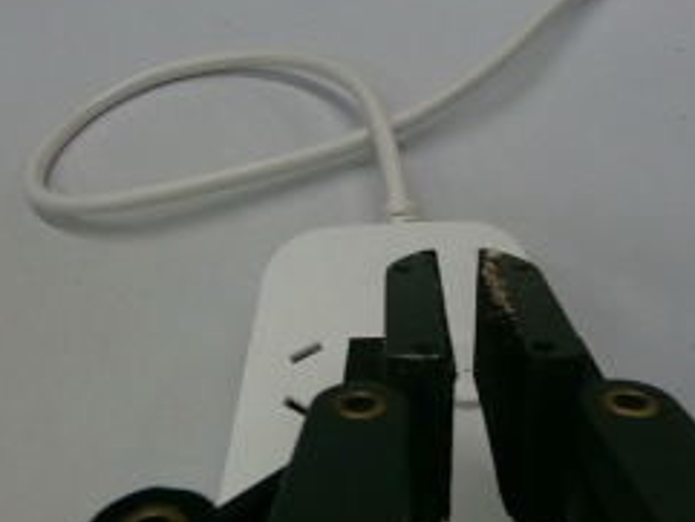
Point x=180, y=235: less than 30cm from camera? (yes/no)
=> yes
Measure how far point x=99, y=229 and point x=180, y=235 are from each other. [cm] Leave out the unit.
=> 3.0
How far would I have to move to get from point x=364, y=30 to point x=263, y=211 in a straight line (cm)? Leave out the unit.
=> 11.4
Given point x=661, y=335 and point x=99, y=229, return the one farther from the camera.
=> point x=99, y=229
Is distance camera to point x=413, y=347 smaller than 3cm? (yes/no)
=> no
For this image, is point x=263, y=211 less than 50cm away from the camera? (yes/no)
=> yes
